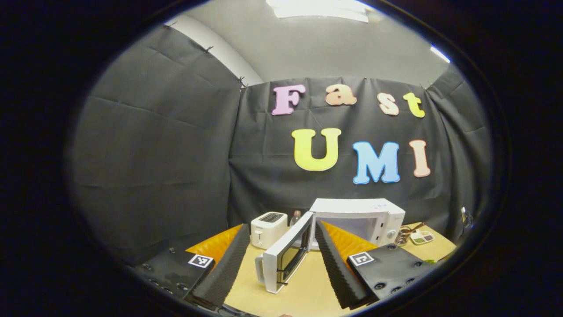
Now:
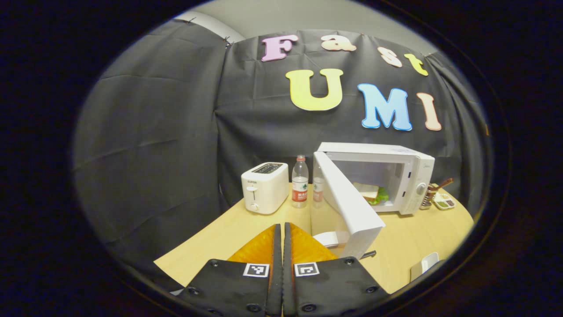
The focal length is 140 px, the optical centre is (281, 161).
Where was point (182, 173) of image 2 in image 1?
[198, 211]
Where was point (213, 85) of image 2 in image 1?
[228, 135]
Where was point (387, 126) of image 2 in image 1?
[376, 180]
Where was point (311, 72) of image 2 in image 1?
[313, 132]
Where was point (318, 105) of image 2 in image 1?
[317, 165]
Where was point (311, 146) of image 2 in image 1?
[307, 201]
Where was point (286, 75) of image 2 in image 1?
[292, 134]
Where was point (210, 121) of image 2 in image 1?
[224, 169]
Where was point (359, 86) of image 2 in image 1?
[354, 145]
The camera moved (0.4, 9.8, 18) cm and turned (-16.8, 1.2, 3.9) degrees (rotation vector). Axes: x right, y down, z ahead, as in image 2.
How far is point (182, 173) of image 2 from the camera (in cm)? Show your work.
Match in image 1: (198, 211)
Lens distortion: too large to triangulate
Estimated depth ≈ 63.0 cm
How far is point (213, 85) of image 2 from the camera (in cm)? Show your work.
Match in image 1: (228, 135)
Lens distortion: too large to triangulate
Estimated depth ≈ 76.8 cm
